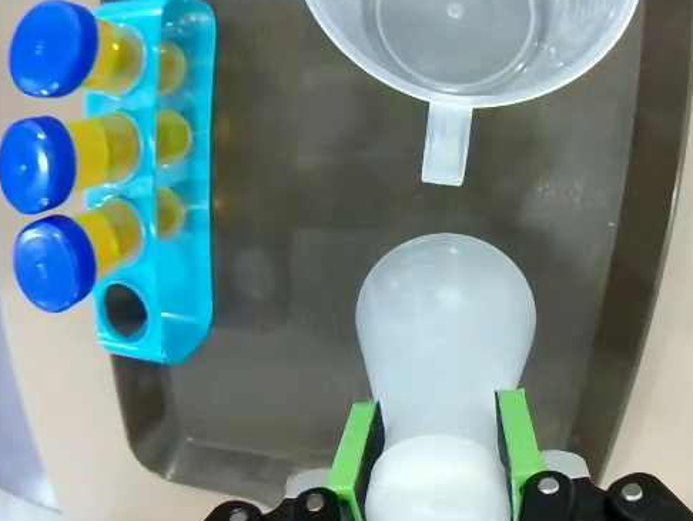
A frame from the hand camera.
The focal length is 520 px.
camera range to the blue rack: 22.5 centimeters
the spot at (401, 86) to the spot at (221, 80) straight line: 15.1 centimeters
